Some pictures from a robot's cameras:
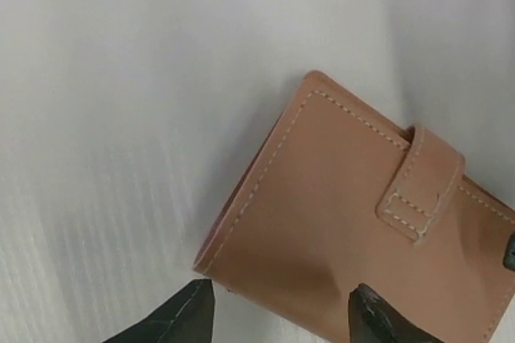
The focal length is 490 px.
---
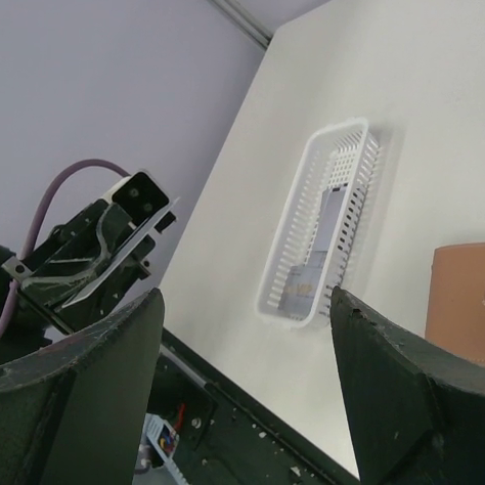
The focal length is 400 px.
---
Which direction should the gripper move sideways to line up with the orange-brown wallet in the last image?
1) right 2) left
1
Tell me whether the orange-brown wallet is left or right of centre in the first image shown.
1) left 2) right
2
